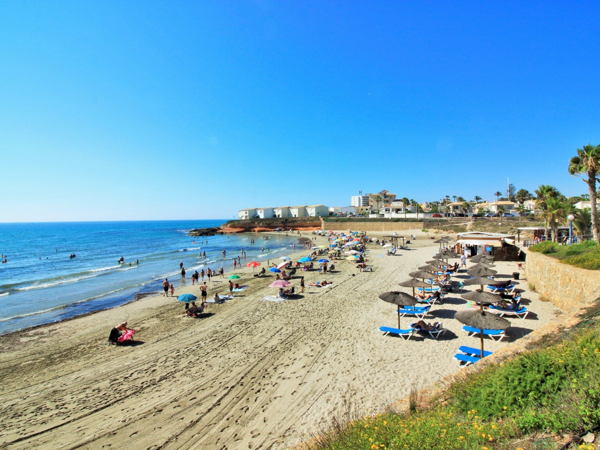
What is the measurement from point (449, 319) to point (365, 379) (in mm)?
6140

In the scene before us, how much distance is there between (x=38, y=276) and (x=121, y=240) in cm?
5243

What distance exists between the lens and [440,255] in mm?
23784

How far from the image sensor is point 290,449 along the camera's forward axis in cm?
519

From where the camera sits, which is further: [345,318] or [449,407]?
[345,318]

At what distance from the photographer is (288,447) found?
5795 millimetres

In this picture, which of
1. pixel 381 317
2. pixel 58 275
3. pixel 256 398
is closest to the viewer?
pixel 256 398

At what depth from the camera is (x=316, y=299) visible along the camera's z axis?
679 inches

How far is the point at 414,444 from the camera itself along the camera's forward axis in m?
3.52

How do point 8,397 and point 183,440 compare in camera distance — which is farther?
point 8,397

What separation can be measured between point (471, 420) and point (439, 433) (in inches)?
36.4

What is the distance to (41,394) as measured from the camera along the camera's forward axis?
869 cm

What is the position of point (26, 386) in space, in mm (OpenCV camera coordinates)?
(-8487, 5035, 9259)

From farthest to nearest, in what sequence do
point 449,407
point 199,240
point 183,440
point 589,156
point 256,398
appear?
point 199,240 → point 589,156 → point 256,398 → point 183,440 → point 449,407

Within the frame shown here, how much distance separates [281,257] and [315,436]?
1370 inches

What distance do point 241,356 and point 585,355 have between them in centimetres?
887

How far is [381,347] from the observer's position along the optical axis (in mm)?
10276

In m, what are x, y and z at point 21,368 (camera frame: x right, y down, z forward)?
(-9.86, 5.09, 10.56)

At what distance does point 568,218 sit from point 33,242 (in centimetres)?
10266

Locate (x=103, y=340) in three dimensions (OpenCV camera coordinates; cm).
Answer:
(-840, 494, 1280)

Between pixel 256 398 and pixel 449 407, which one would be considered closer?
pixel 449 407

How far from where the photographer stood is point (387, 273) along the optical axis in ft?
75.4

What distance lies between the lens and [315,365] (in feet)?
30.7
